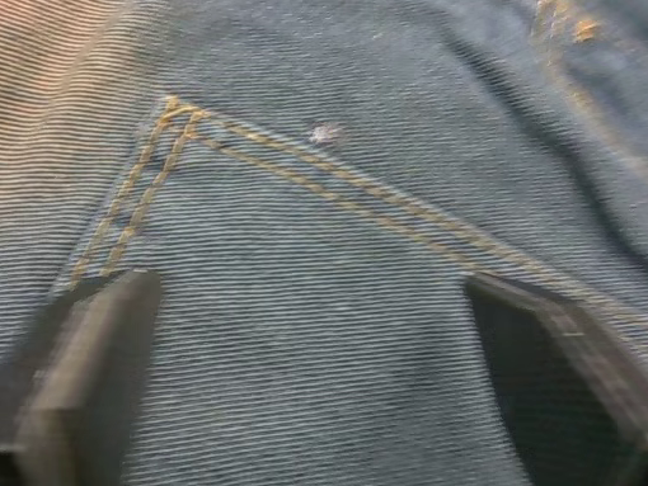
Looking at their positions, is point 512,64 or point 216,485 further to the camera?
point 512,64

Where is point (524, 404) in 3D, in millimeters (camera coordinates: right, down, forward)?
(30, 24, 77)

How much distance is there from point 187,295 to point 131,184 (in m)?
0.031

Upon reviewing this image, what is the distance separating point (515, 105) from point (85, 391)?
0.133 m

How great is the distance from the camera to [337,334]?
105mm

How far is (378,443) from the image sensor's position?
0.096 metres

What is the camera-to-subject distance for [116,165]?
0.366ft

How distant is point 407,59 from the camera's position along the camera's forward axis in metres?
0.145

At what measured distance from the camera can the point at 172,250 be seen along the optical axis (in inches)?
4.08

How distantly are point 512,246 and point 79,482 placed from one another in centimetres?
11.2

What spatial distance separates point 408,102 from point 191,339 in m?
0.087

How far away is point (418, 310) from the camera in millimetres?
110

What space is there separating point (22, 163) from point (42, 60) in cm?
2.7

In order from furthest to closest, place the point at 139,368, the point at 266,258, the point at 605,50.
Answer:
the point at 605,50 → the point at 266,258 → the point at 139,368

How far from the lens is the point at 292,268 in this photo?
0.117 meters

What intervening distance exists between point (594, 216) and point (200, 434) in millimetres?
117

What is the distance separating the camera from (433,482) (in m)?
0.097

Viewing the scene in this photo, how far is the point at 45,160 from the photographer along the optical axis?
0.354 ft

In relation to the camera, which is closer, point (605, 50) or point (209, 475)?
point (209, 475)

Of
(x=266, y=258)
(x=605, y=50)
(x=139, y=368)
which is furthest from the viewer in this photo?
(x=605, y=50)

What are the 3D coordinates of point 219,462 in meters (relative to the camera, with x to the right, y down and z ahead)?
(-0.019, 0.040, 0.088)

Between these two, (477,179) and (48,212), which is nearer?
(48,212)

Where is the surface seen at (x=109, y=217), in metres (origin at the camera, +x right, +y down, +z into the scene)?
(-0.046, -0.006, 0.106)
